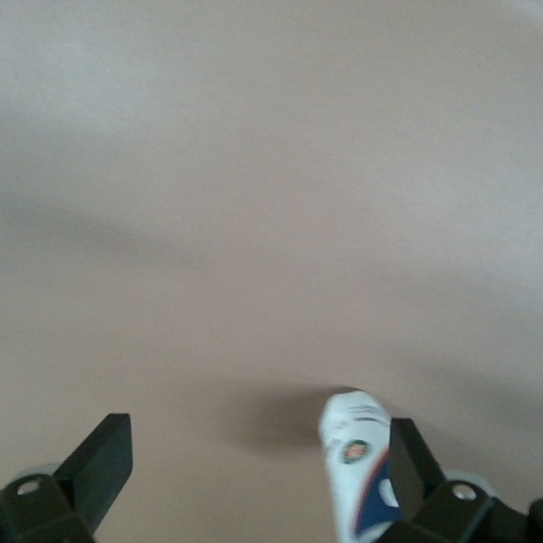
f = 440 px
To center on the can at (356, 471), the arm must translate right.
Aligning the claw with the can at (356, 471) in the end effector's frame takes 6.8 cm to the right and 11.9 cm down.
